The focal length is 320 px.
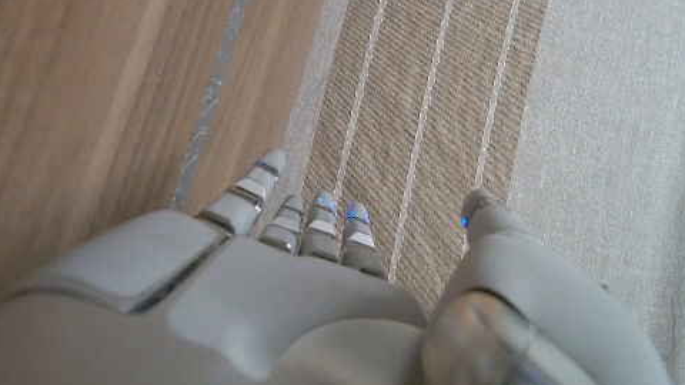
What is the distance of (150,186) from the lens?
0.18 meters

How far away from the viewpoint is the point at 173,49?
166 millimetres

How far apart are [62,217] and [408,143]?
1.362 ft

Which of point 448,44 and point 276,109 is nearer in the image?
point 276,109

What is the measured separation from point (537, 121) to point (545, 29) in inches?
5.68

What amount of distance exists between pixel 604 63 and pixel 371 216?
0.45 m

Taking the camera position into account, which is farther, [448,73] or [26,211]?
[448,73]

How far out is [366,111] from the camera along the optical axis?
1.571ft

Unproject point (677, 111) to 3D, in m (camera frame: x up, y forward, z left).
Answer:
(0.122, 0.492, -0.545)

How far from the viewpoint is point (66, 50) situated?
0.11 metres

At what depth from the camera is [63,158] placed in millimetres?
123

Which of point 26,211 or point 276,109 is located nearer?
point 26,211

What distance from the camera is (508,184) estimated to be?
480 mm

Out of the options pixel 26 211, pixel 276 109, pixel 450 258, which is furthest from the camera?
pixel 450 258

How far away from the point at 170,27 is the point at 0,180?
0.09 metres

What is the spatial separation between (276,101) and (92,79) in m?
0.27

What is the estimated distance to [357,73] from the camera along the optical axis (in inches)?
18.98

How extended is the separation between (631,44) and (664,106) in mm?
106

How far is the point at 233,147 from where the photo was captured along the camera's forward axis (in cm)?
29.5

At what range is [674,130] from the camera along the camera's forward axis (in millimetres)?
491

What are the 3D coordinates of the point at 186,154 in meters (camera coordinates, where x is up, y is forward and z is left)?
(0.024, 0.214, 0.104)

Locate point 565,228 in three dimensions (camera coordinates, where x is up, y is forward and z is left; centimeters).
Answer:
(-5.1, 47.9, -34.5)

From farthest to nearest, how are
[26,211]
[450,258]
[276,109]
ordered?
[450,258] → [276,109] → [26,211]
